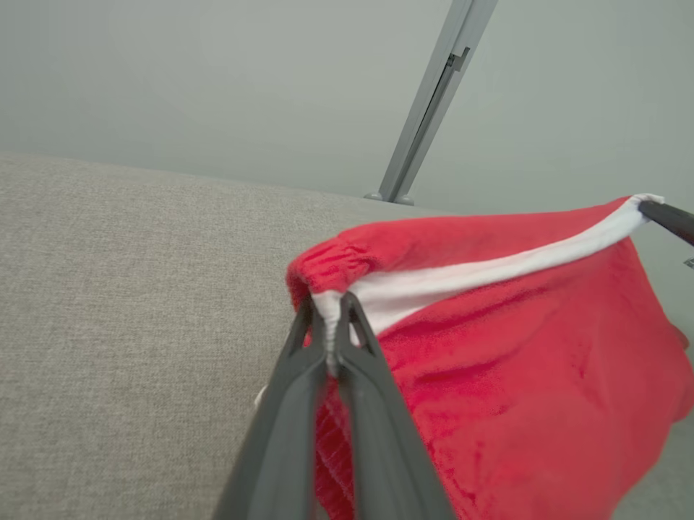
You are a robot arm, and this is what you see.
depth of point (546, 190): 77.9 cm
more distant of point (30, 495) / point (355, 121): Point (355, 121)
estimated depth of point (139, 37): 46.3 cm
